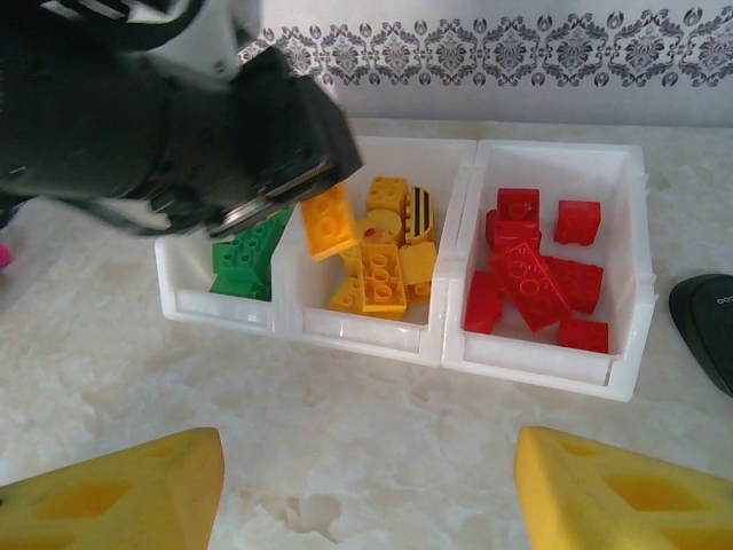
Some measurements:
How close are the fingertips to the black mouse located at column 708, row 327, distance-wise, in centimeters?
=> 30.5
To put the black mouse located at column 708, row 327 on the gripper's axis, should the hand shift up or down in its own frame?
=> down
